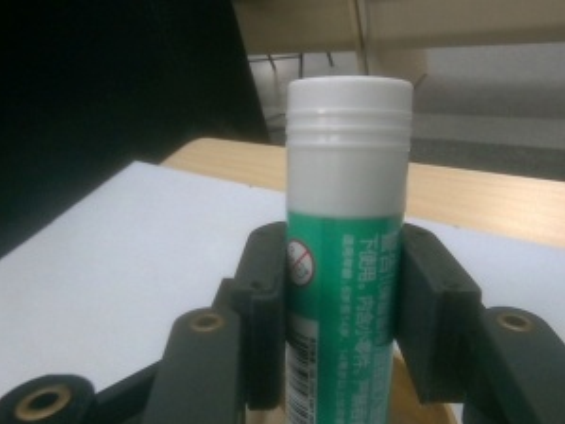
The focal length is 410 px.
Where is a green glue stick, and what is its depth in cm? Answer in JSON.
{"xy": [348, 129], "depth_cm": 7.4}
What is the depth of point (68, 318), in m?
0.320
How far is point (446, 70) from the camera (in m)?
2.071
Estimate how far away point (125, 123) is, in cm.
90.5
